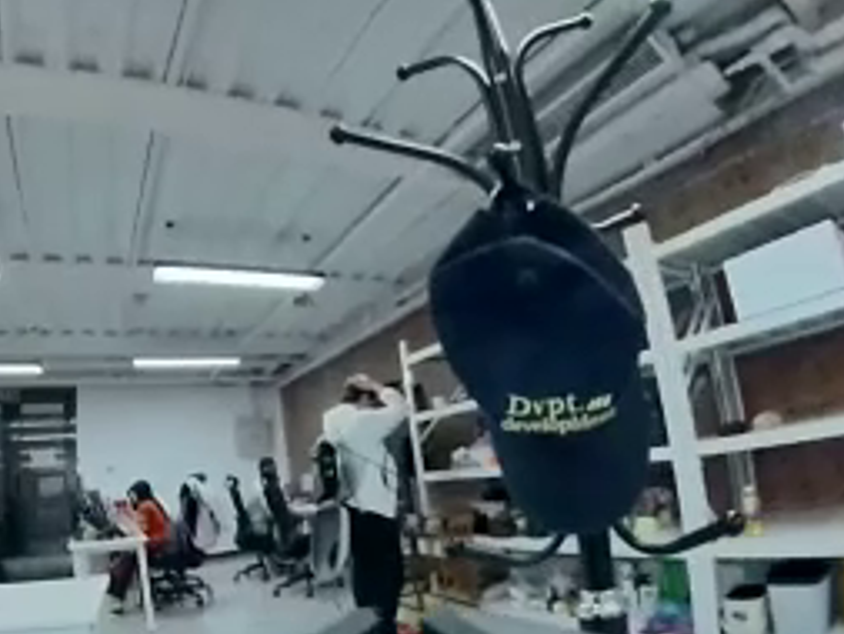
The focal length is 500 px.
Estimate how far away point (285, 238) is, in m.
3.75
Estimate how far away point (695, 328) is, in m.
2.25
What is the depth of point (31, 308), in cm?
413.2
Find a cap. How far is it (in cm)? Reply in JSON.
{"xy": [535, 305], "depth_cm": 35.2}
